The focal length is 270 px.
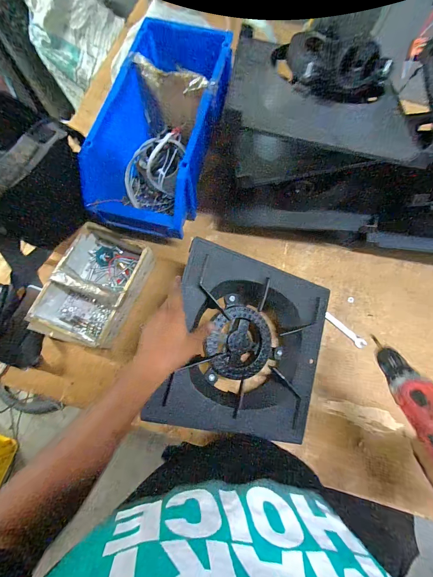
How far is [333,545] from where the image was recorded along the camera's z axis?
209 millimetres

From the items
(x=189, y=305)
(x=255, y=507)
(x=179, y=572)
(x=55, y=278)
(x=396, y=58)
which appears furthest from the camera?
(x=396, y=58)

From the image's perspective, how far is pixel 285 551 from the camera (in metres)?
0.194

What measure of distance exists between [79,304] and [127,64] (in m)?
0.508

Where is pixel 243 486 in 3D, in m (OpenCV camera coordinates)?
(0.026, 0.187, 0.250)

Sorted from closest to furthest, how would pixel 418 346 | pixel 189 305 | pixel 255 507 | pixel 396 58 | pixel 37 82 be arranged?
pixel 255 507 → pixel 189 305 → pixel 418 346 → pixel 396 58 → pixel 37 82

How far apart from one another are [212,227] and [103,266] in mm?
263

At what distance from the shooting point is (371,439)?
1.626 feet

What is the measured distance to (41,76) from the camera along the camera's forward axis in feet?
3.936

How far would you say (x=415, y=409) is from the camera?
1.116 feet

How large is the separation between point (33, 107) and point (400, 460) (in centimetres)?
192.2

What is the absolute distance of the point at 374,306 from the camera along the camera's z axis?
58.6cm

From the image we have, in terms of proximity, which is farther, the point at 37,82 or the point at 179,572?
the point at 37,82

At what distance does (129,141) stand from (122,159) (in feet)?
0.153

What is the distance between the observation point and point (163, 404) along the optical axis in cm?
39.6

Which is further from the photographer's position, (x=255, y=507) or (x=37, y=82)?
(x=37, y=82)

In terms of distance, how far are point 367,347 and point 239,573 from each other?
487 mm

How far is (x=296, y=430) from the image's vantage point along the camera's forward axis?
1.563ft

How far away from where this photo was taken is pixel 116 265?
586mm

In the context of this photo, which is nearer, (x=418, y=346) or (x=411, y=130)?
(x=411, y=130)

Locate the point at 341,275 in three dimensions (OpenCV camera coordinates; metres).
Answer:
(0.285, -0.030, 0.606)

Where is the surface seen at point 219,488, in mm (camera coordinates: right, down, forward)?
(2, 187, 249)

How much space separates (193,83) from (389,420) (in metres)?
0.763
